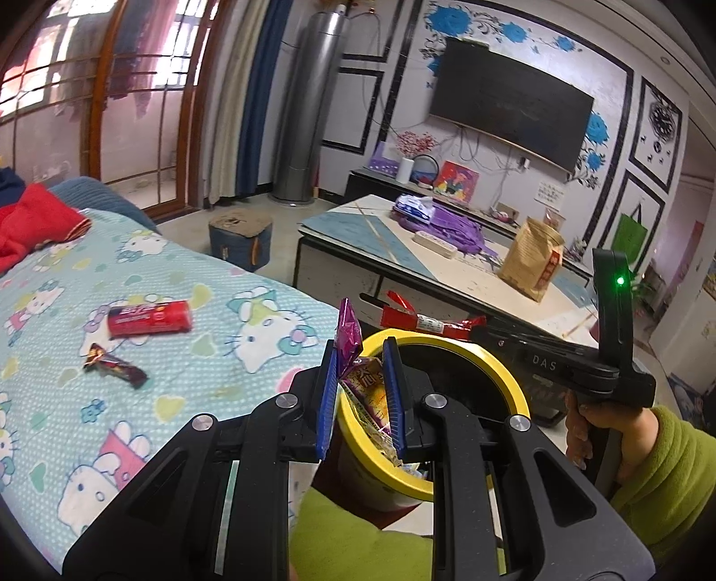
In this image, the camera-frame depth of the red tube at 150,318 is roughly 0.21 meters.
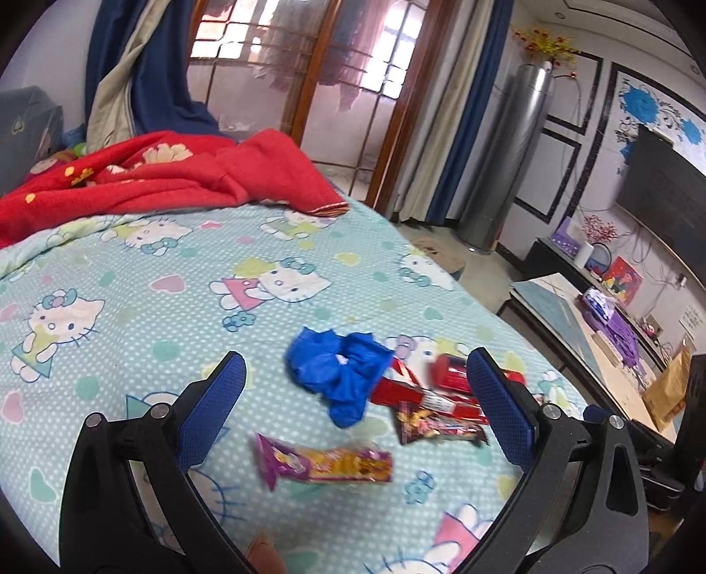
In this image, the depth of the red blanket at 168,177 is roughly 0.32 meters.
